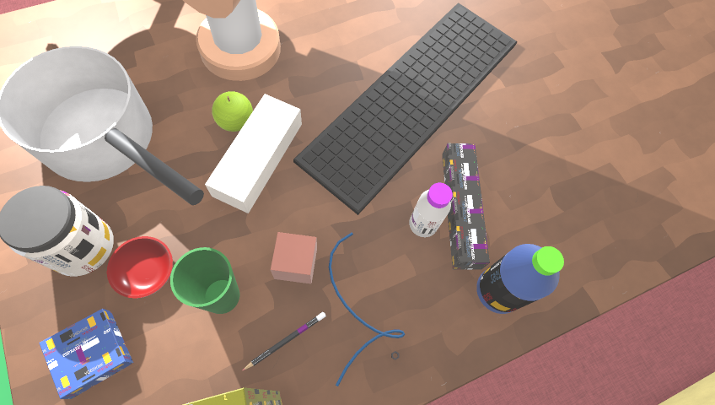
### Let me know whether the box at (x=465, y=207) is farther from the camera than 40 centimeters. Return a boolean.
True

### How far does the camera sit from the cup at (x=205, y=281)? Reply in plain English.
Maybe 61.4 centimeters.

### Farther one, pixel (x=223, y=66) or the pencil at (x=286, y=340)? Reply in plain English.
My answer is pixel (x=223, y=66).

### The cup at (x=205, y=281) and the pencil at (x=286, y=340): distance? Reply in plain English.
It's about 13.2 centimeters.

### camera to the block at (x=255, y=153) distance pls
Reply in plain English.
About 67.0 centimeters.

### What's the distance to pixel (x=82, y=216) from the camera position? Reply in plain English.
That's 56.4 centimeters.

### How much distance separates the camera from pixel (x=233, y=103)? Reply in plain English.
68.7 centimeters, roughly.

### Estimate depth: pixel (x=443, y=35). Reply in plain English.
Close to 81.4 centimeters.

